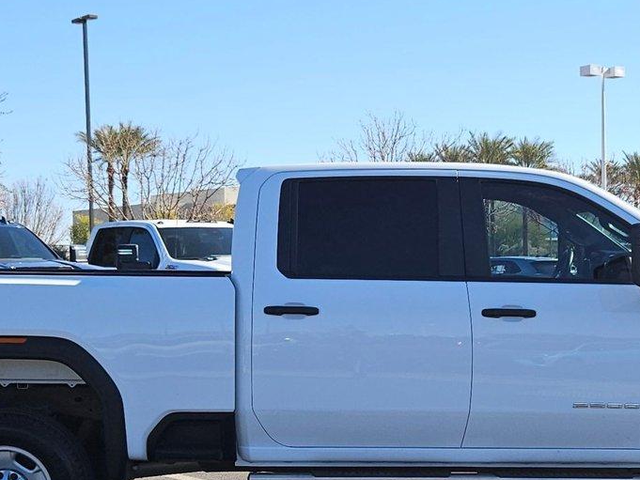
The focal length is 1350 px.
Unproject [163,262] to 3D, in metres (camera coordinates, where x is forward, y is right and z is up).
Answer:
(16.42, -1.88, -0.28)

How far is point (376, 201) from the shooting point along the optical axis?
6966mm

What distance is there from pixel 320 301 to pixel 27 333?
1.45 metres

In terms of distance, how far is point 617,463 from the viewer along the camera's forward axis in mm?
6751

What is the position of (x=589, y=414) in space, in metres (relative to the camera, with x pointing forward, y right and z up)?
(6.70, 1.35, -0.88)

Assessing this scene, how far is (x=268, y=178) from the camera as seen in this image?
23.1 ft

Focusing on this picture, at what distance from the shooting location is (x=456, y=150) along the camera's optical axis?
4266 centimetres

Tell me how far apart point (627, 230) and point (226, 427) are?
226cm

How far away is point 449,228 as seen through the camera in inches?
272

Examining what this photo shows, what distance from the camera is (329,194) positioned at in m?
6.99

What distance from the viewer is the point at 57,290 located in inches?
266

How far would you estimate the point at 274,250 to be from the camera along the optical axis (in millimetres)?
6872

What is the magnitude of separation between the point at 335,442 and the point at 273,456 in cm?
32

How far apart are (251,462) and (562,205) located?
2064 millimetres

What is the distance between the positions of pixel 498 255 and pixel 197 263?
9.62 meters

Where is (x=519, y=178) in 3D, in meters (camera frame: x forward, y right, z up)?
(6.99, 1.03, 0.32)

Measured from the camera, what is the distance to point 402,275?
22.4ft
